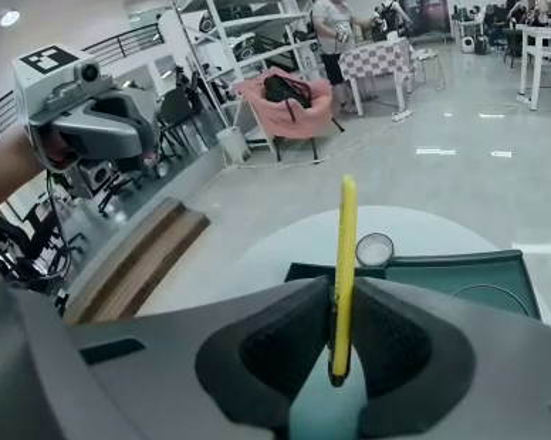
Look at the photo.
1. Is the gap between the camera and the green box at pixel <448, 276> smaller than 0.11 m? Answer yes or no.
No.
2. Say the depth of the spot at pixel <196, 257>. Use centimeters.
~181.3 cm.
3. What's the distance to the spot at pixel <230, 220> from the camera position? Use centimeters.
~196.2 cm.
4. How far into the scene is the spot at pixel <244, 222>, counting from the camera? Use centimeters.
~185.1 cm.
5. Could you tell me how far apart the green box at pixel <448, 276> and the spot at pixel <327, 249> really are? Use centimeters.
~21.3 cm.
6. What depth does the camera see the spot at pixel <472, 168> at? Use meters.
~1.049 m.
